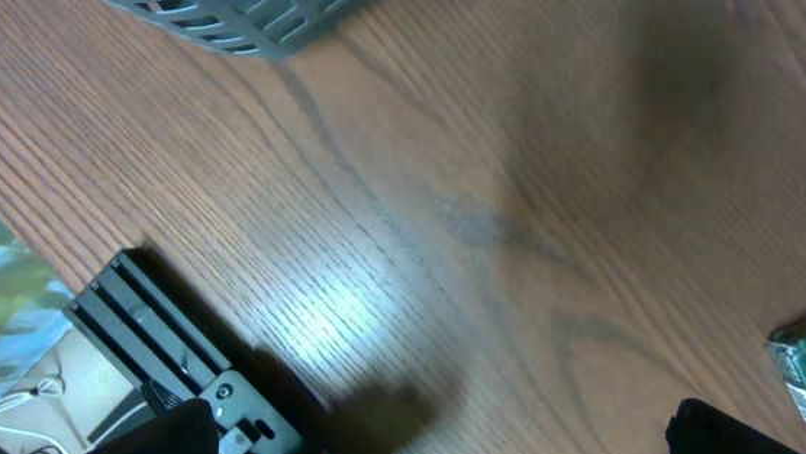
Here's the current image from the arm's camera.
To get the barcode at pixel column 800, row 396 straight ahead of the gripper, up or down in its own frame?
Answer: Down.
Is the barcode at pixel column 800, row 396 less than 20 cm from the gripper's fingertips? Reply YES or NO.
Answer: NO.
